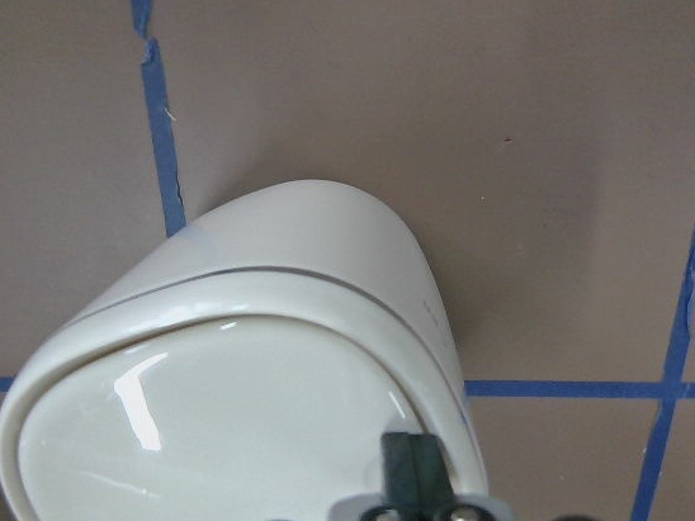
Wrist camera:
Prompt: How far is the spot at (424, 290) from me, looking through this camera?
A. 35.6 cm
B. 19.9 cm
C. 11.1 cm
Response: B.

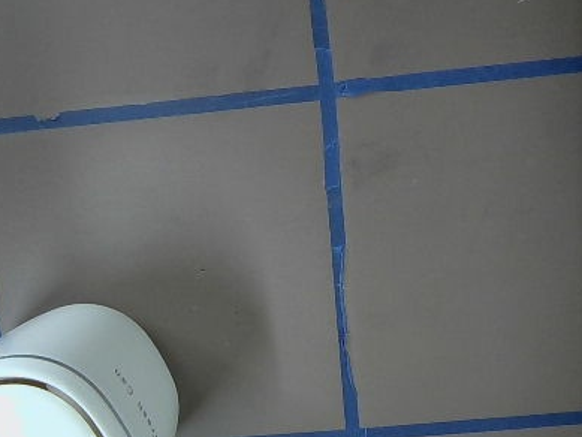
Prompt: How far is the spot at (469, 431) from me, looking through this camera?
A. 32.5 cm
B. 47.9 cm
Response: B.

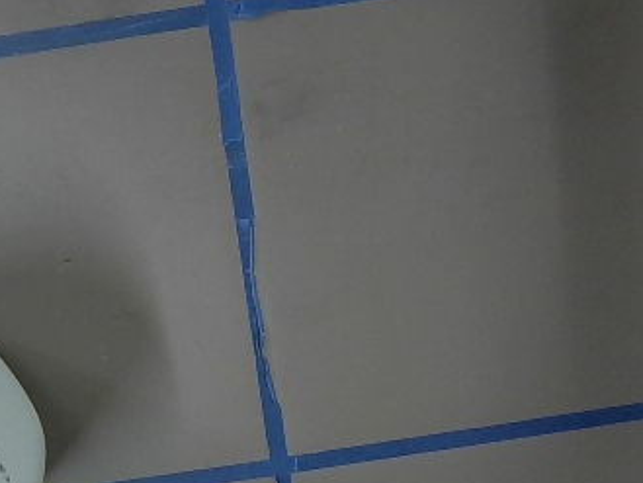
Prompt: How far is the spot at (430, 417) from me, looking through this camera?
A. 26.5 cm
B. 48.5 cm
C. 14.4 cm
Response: B.

